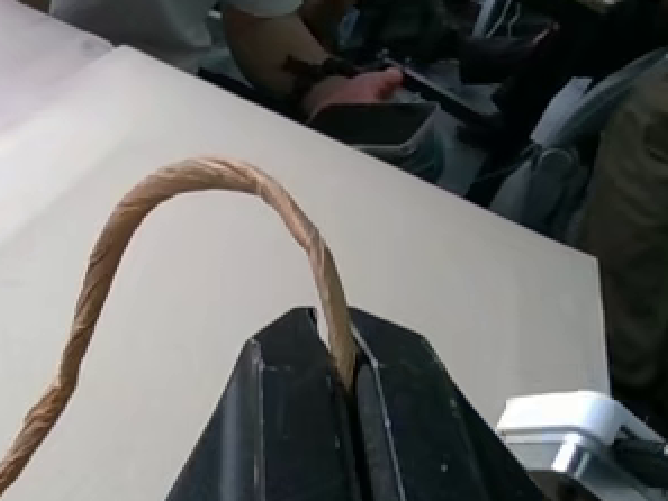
Question: what's the real distance the spot at (x=322, y=75) to the spot at (x=500, y=463)
[meters] Format: JSON
Answer: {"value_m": 0.883}

Question: The spot at (x=293, y=216): more than 0.15 m from the lens or not? Format: JSON
Answer: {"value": false}

Question: In this picture, how far from the camera is the spot at (x=500, y=463) (meters)? Format: JSON
Answer: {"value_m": 0.072}

Question: What depth would a depth sensor at the camera report for the spot at (x=12, y=90) (meters)? Format: JSON
Answer: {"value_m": 0.520}

Question: If I'm looking through this camera, how far away is the spot at (x=309, y=362) (meters)? Format: JSON
Answer: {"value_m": 0.081}

Question: Depth-wise, which is further back, the spot at (x=322, y=75) or the spot at (x=174, y=497)? Format: JSON
Answer: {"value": "spot at (x=322, y=75)"}

